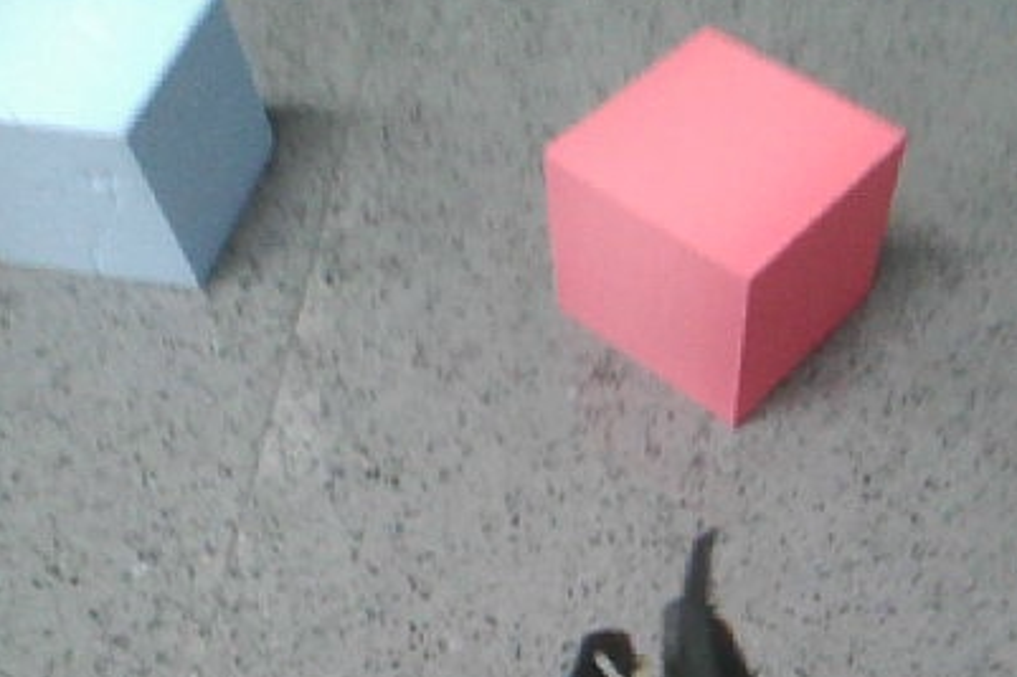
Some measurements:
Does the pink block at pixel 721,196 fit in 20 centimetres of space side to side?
yes
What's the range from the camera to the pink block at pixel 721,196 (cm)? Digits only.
27.5
